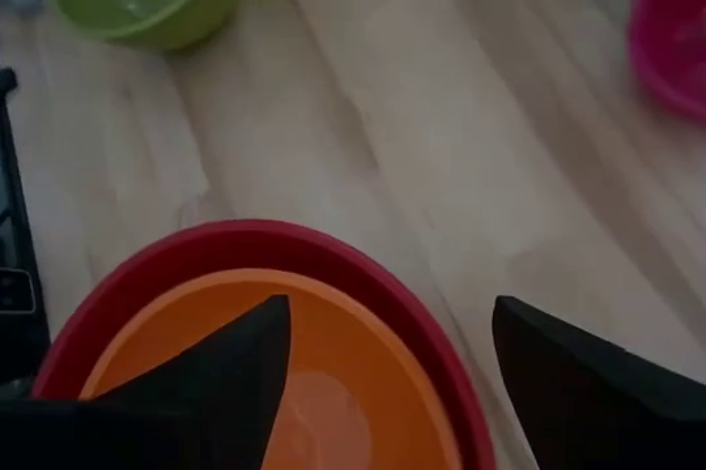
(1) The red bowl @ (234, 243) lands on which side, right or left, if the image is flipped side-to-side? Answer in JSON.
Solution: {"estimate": "right"}
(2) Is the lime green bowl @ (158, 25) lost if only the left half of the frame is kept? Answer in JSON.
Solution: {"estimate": "no"}
